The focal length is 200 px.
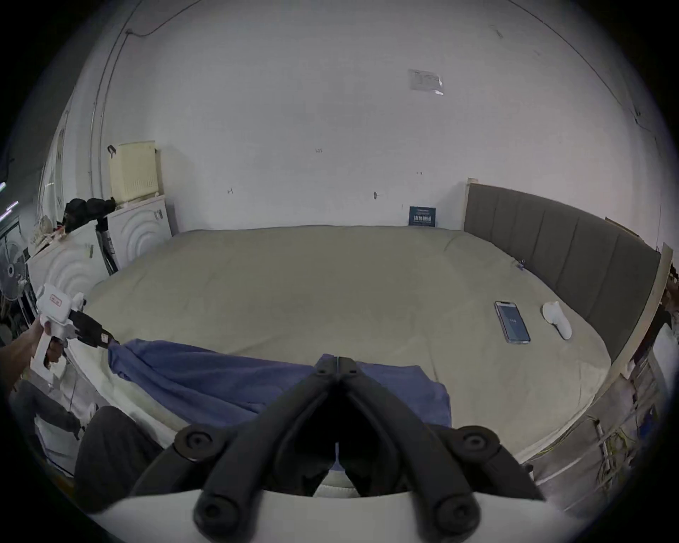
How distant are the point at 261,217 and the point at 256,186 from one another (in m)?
0.215

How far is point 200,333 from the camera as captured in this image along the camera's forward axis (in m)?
0.363

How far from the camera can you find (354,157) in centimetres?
105.4

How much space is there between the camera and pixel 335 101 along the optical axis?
2.951 feet

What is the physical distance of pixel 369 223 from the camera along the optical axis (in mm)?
1224

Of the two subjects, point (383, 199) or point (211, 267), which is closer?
point (211, 267)

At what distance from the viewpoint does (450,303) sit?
45.0cm

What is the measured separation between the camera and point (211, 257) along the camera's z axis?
75.2 centimetres

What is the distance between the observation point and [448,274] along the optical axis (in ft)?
1.879

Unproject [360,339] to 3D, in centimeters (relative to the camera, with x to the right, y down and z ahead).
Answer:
(3.9, 12.9, 37.3)

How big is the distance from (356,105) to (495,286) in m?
1.151

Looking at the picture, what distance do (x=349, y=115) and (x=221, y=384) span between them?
130.1 cm

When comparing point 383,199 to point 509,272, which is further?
point 383,199

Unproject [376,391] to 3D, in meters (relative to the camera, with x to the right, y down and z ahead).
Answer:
(0.015, 0.049, 0.072)

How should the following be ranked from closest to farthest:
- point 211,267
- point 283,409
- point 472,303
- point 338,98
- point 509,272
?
point 283,409
point 472,303
point 509,272
point 211,267
point 338,98

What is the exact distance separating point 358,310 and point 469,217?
0.998 m

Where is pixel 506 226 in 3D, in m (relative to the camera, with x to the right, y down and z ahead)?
(0.723, -0.198, 0.664)

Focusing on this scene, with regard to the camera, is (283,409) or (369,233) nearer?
(283,409)

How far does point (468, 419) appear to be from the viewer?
0.204m

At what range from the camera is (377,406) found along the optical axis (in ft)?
0.204

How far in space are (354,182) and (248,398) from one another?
1165mm

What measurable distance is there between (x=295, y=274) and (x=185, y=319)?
0.343 m

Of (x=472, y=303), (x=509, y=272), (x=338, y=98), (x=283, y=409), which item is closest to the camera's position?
(x=283, y=409)
